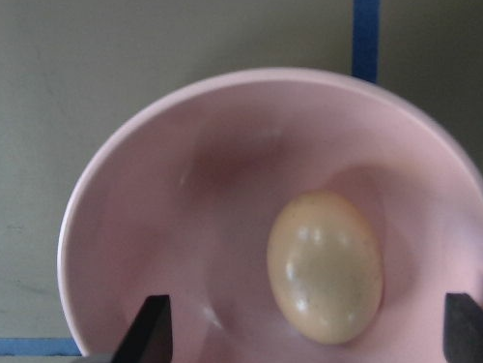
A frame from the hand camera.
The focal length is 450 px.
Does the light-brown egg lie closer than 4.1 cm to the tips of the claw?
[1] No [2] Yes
[2]
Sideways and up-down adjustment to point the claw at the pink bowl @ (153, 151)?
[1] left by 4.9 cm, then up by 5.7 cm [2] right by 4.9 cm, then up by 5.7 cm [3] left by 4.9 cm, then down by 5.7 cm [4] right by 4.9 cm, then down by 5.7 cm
[1]
